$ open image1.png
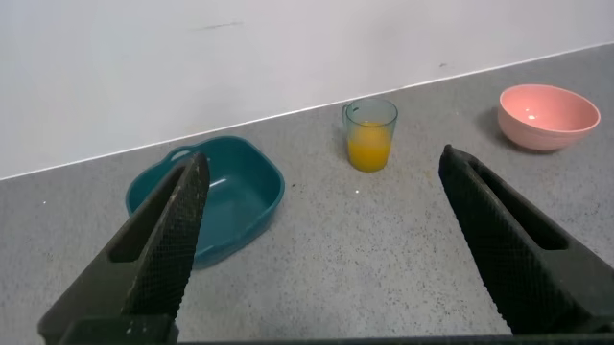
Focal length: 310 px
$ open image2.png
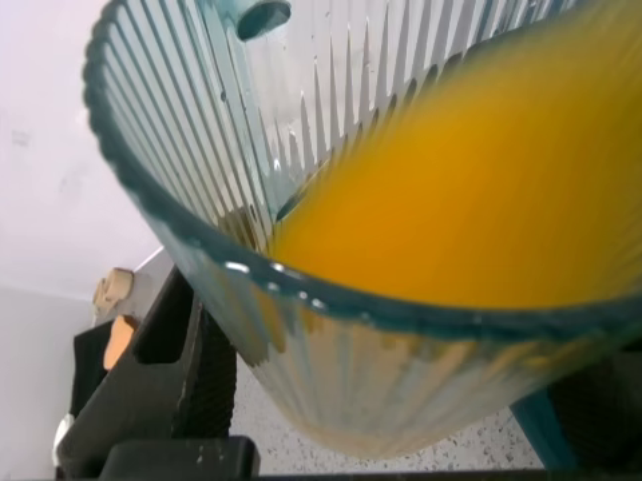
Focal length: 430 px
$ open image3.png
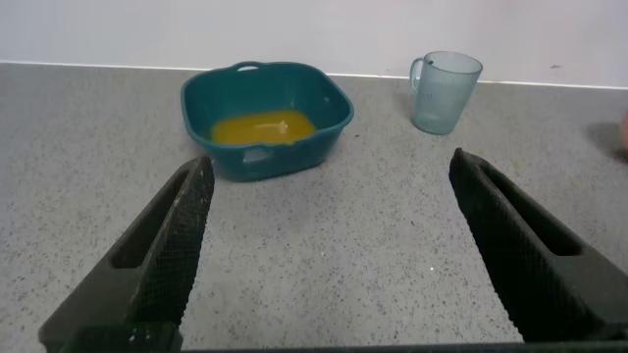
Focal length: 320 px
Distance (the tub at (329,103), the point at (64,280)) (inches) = 14.8
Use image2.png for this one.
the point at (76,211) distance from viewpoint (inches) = 28.3
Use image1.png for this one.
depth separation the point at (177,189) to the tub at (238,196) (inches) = 17.8
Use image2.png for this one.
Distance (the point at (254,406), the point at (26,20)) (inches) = 17.1
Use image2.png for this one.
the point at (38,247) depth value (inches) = 32.0
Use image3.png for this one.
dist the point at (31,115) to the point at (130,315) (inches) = 24.9
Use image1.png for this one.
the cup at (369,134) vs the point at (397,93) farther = point at (397,93)
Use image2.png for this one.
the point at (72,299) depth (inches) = 41.2
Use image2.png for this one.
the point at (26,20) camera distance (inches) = 17.0
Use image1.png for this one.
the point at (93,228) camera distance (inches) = 20.8
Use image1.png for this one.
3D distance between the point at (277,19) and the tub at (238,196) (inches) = 13.3
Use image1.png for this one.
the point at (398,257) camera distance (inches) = 17.3
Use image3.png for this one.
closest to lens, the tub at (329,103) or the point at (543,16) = tub at (329,103)
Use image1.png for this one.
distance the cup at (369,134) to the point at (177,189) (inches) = 17.0
